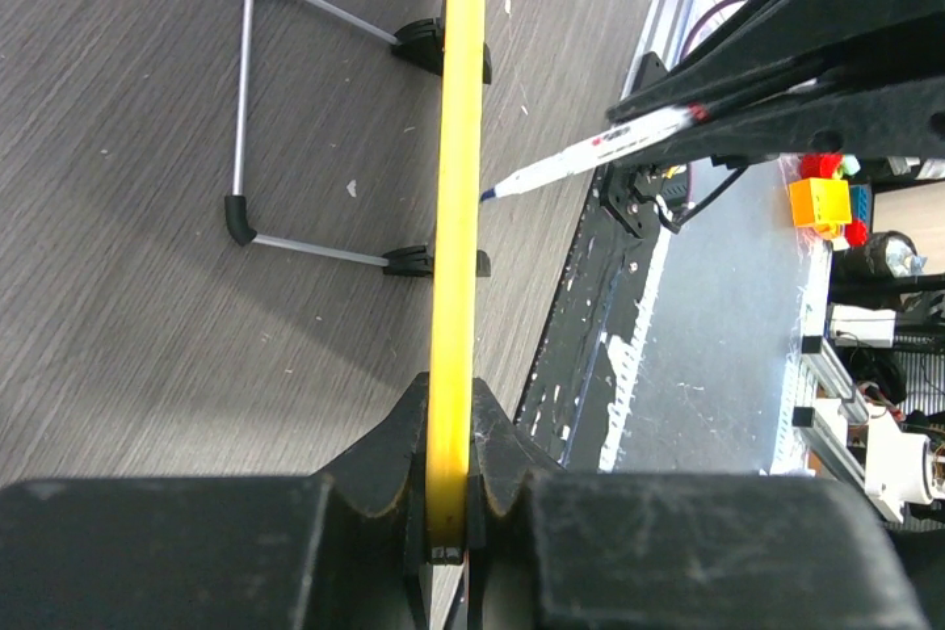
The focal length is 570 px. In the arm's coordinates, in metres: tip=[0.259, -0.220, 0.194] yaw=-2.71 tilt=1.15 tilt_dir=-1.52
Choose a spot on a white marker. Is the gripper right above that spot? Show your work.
White marker: pixel (651, 127)
Going straight down, the gripper lands at: (222, 392)
Gap right in the picture ≈ 0.085 m
Gap up in the picture ≈ 0.094 m
Picture right, in the arm's axes = (cos(yaw), sin(yaw)) = (cos(-2.71), sin(-2.71)) = (-0.908, -0.418)
Picture up, in the arm's axes = (-sin(yaw), cos(yaw)) = (0.418, -0.908)
Move = gap right × picture right + gap up × picture up = 0.085 × (-0.908, -0.418) + 0.094 × (0.418, -0.908) = (-0.038, -0.121) m
Target = tip + move = (0.259, -0.220) + (-0.038, -0.121) = (0.221, -0.341) m
Length of the move = √((-0.038)² + (-0.121)²) = 0.127 m
Lined up (within 0.02 m)? 0.127 ≥ 0.02, so no
